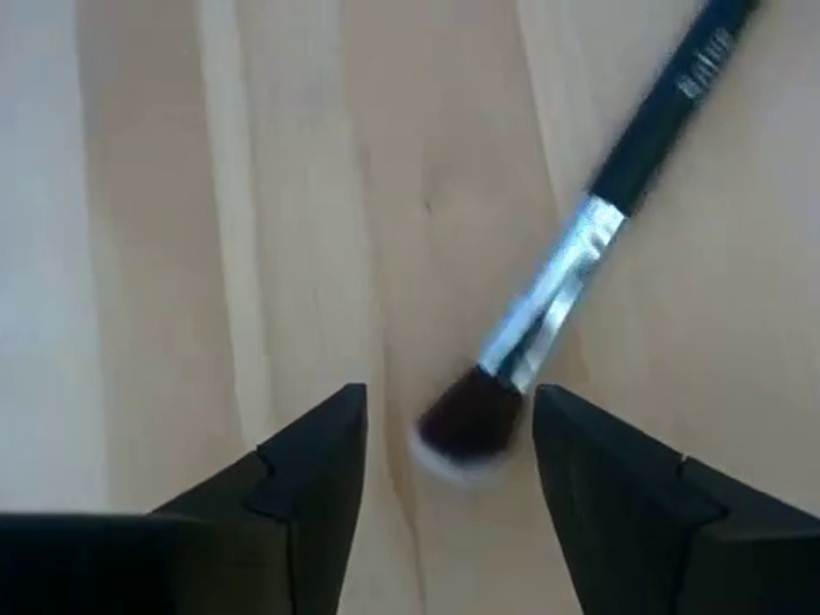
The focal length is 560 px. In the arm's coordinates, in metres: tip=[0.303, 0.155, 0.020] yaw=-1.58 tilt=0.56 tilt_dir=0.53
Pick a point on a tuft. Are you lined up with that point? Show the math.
Tuft: at (462, 424)
Going straight down, the gripper lands at: (478, 404)
Gap right in the picture ≈ -0.004 m
Gap up in the picture ≈ -0.005 m
Picture right, in the arm's axes = (cos(yaw), sin(yaw)) = (cos(-1.58), sin(-1.58)) = (-0.009, -1.000)
Picture up, in the arm's axes = (-sin(yaw), cos(yaw)) = (1.000, -0.009)
Move = gap right · picture right + gap up · picture up = -0.004 · (-0.009, -1.000) + (-0.005) · (1.000, -0.009) = (-0.005, 0.004) m
Target = tip + move = (0.303, 0.155) + (-0.005, 0.004) = (0.298, 0.159) m
Distance to move = √((-0.005)² + 0.004²) = 0.006 m
Lined up (within 0.02 m)? 0.006 < 0.02, so yes
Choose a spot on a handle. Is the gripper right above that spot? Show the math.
Handle: at (668, 105)
Going straight down, the gripper lands at: (478, 404)
Gap right in the picture ≈ 0.045 m
Gap up in the picture ≈ 0.068 m
Picture right, in the arm's axes = (cos(yaw), sin(yaw)) = (cos(-1.58), sin(-1.58)) = (-0.009, -1.000)
Picture up, in the arm's axes = (-sin(yaw), cos(yaw)) = (1.000, -0.009)
Move = gap right · picture right + gap up · picture up = 0.045 · (-0.009, -1.000) + 0.068 · (1.000, -0.009) = (0.068, -0.046) m
Target = tip + move = (0.303, 0.155) + (0.068, -0.046) = (0.371, 0.109) m
Distance to move = √(0.068² + (-0.046)²) = 0.082 m
Lined up (within 0.02 m)? 0.082 ≥ 0.02, so no
